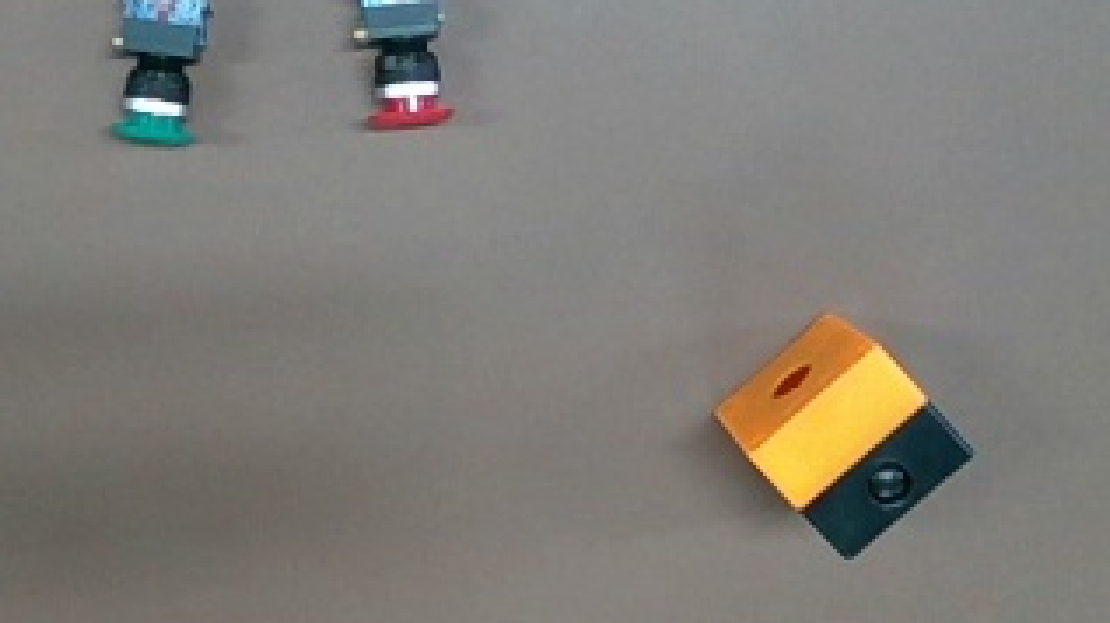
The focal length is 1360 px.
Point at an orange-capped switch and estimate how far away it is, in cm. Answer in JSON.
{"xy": [842, 428], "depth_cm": 56.9}
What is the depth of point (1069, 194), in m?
0.624
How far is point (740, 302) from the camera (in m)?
0.637
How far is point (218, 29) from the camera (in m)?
0.625
